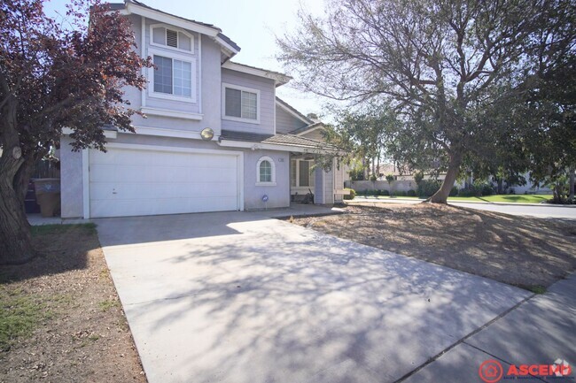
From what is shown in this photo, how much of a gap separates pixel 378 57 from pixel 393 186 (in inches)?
1132

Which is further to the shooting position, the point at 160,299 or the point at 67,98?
the point at 67,98

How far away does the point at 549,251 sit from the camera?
7633mm

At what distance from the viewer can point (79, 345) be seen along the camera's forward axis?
3.01 meters

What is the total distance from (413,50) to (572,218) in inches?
402

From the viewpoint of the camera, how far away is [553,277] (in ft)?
18.4

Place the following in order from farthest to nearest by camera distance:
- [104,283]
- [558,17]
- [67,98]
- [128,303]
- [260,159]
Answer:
1. [260,159]
2. [558,17]
3. [67,98]
4. [104,283]
5. [128,303]

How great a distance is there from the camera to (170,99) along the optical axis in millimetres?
11594

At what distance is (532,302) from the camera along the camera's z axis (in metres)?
4.39

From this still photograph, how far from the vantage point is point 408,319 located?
3.74m

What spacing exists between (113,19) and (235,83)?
27.6 feet

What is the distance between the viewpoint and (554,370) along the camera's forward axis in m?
2.85

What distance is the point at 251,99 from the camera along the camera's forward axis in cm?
1474

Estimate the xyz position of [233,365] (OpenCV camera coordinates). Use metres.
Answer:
(-0.46, 1.48, 2.74)

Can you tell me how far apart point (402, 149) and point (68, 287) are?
8.64m

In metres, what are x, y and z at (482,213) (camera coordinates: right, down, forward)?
(8.10, 0.92, 13.49)

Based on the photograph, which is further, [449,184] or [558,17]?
[449,184]

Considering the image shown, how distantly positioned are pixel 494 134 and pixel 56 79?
999 cm

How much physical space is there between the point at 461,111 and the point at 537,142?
4.52 m

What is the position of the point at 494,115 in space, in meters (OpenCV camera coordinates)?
(5.40, -2.00, 8.50)

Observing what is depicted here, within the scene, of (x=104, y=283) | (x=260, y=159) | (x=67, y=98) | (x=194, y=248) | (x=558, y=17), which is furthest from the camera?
(x=260, y=159)

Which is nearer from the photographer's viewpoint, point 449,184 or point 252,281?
point 252,281

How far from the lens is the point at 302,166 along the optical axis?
1880 centimetres
